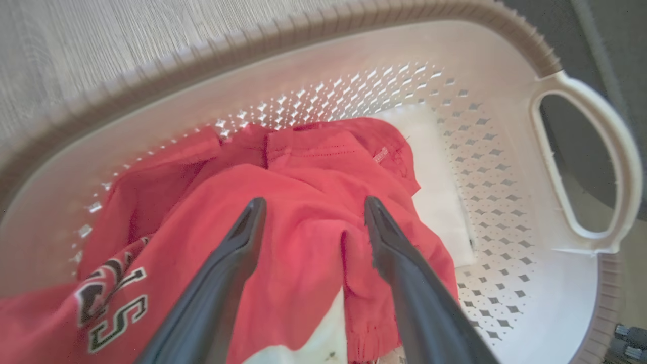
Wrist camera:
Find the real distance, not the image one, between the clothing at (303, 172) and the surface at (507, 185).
Close to 15.4 cm.

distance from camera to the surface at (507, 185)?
The depth is 18.1 cm.

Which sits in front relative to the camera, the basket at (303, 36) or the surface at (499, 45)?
the basket at (303, 36)

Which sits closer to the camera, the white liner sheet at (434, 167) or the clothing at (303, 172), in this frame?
The clothing.

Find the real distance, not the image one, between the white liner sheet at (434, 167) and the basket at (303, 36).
Somewhere around 17.1 cm.

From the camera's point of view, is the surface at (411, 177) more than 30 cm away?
No

